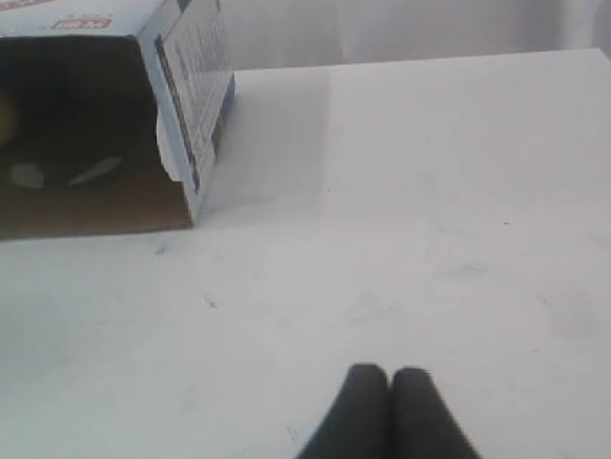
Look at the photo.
Measure how far the box at [183, 53] sits above or below the gripper's centerline in the wrist view.
up: 2 centimetres
How far apart sideways are the gripper tips and the box at [183, 53], and in what direction?
(1) left: 13 centimetres
(2) right: 13 centimetres
1
How far to go forward till I'm level with the box at [183, 53]?
(1) 38 centimetres
(2) 309 centimetres
(3) 154 centimetres
(4) 77 centimetres
1
